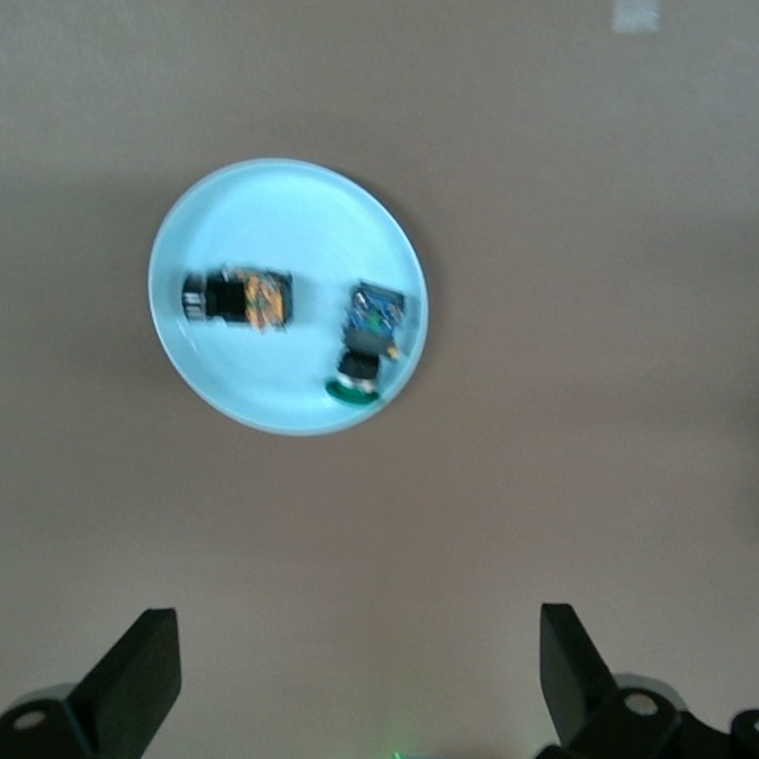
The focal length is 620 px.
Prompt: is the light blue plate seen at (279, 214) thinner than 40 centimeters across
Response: yes

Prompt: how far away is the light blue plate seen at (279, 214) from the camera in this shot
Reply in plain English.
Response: The light blue plate seen at (279, 214) lies at roughly 40 centimeters from the camera.

